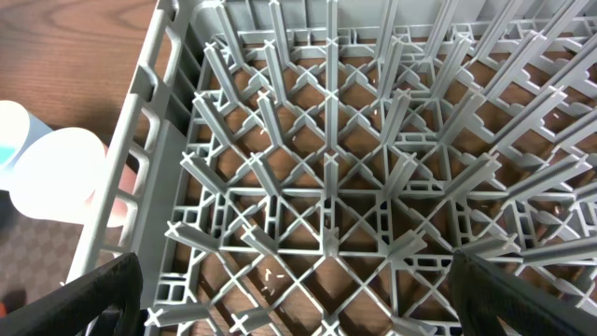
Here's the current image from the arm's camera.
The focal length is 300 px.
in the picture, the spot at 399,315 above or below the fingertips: below
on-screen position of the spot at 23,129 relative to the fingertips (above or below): above
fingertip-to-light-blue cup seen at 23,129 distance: 30.3 cm
